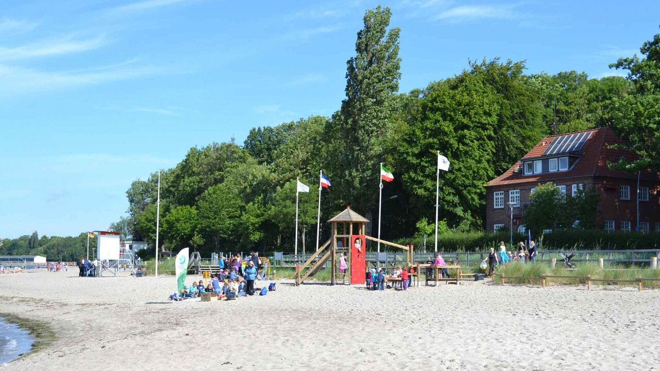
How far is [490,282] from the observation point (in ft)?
105

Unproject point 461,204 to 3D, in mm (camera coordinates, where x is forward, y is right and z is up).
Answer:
(58625, 11183, -1648)

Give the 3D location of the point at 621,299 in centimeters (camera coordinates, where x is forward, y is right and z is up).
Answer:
(2294, 971, -379)

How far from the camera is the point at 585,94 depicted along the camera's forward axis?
74125 mm

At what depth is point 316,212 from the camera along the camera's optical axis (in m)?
67.1

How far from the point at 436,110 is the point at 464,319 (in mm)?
41446

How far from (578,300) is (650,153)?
2346 cm

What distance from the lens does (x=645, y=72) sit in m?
45.2

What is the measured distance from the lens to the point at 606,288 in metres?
27.1

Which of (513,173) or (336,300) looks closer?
(336,300)

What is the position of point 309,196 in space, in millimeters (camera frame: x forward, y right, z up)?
(67250, -2041, -1084)

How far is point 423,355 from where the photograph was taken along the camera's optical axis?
13.8 m

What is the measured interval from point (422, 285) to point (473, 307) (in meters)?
11.2

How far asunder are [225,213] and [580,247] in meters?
45.9

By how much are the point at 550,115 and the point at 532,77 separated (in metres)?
7.00

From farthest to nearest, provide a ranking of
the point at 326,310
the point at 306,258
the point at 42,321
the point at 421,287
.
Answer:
1. the point at 306,258
2. the point at 421,287
3. the point at 42,321
4. the point at 326,310

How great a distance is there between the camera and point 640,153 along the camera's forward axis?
4291 centimetres

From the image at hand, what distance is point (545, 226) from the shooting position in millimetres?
49719

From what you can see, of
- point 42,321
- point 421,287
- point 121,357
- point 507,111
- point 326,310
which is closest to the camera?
point 121,357

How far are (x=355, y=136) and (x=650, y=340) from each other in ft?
148

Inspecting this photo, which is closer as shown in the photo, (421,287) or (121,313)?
(121,313)

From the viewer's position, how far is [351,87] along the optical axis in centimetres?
5922

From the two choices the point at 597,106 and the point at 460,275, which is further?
the point at 597,106
